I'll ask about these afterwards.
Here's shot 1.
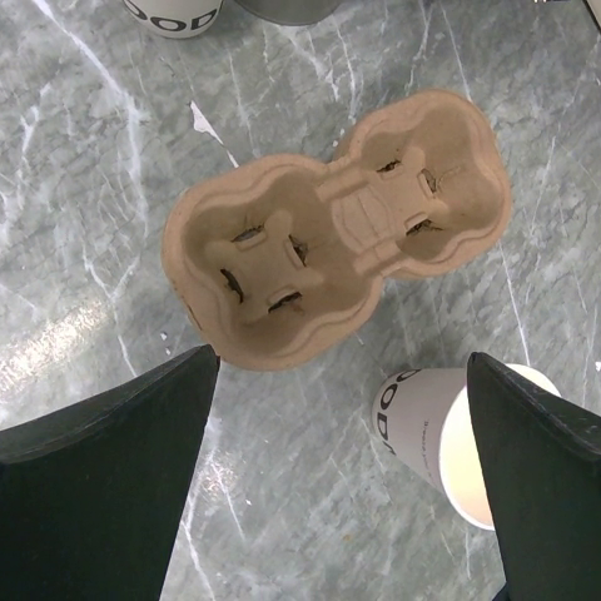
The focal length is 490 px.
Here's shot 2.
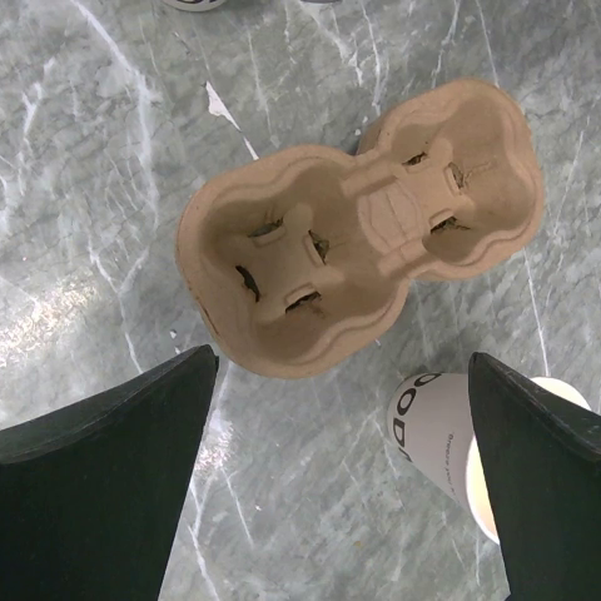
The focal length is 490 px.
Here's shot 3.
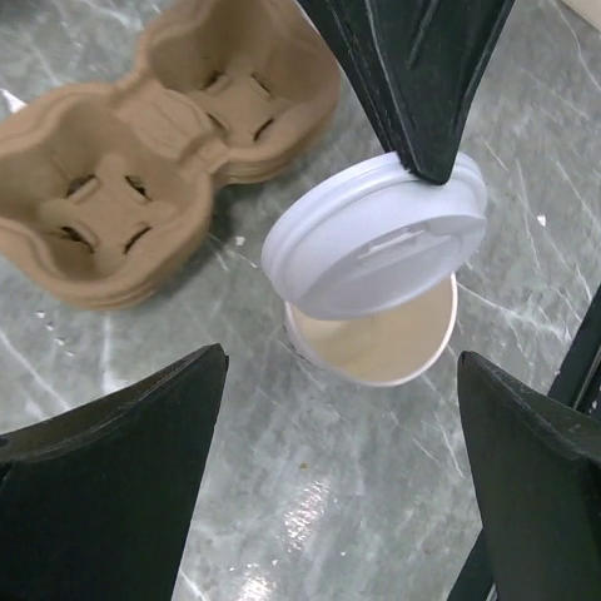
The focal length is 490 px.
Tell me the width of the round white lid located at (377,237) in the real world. roughly 0.081 m
